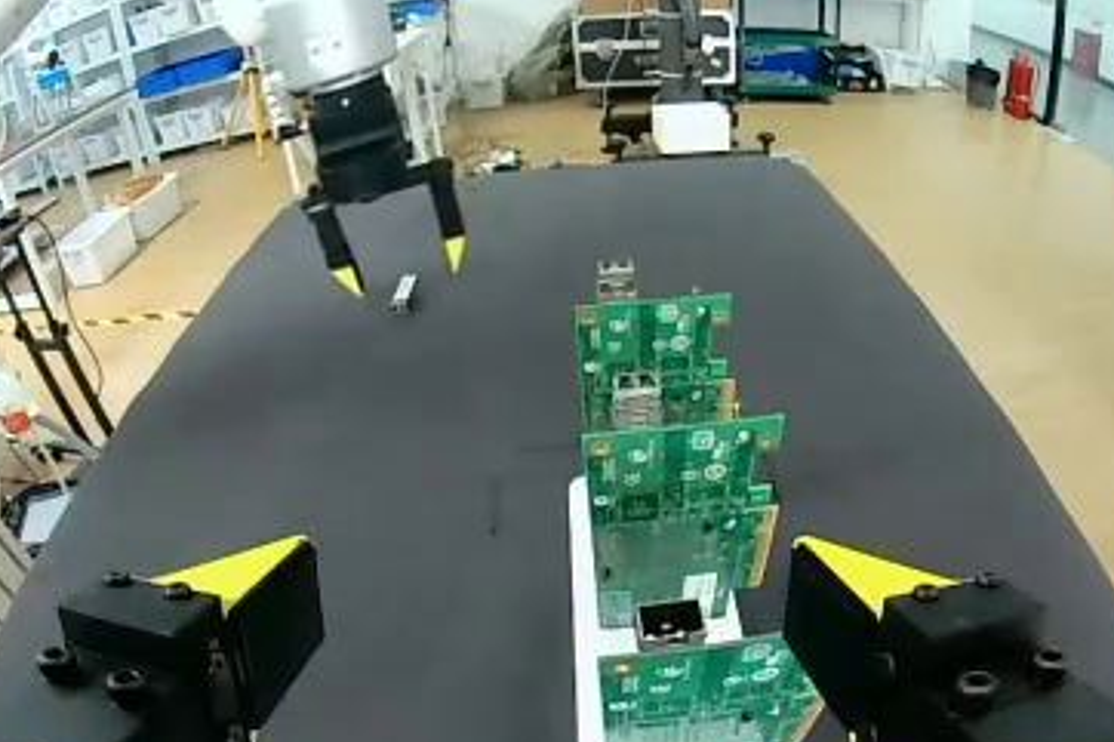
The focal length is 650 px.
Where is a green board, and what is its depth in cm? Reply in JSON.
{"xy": [635, 343], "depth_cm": 26.9}
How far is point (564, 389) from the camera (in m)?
0.449
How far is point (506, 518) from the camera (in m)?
0.356
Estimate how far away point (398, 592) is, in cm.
31.6
